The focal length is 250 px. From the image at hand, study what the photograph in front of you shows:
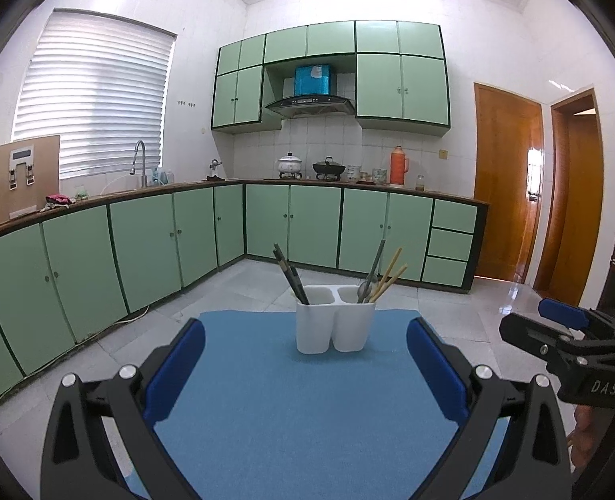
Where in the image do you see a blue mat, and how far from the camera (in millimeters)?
[297,411], 325 millimeters

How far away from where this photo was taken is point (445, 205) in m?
1.655

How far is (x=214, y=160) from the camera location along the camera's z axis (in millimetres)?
2369

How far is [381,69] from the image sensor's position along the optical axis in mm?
1579

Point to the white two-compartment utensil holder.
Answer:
(336,324)

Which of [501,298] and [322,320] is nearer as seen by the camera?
[322,320]

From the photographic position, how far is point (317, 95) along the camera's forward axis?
5.983 ft

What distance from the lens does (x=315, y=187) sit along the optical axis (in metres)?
1.997

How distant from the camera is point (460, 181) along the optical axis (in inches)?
78.91

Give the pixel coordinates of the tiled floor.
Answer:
(457, 310)

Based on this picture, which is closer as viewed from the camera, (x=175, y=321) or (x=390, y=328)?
(x=390, y=328)

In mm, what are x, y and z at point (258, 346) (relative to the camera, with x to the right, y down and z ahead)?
(-103, 201, 479)

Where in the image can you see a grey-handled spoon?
(371,276)

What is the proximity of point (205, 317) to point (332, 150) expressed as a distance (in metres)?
2.237

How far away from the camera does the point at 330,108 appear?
2.037 m

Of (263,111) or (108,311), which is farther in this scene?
(263,111)

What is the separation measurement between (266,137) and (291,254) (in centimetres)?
142.1

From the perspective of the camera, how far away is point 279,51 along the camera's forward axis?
5.922ft

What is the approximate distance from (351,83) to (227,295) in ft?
7.704

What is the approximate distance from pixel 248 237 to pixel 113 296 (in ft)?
4.787

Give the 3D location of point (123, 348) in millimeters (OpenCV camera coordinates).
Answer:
(-1008, 533, 988)
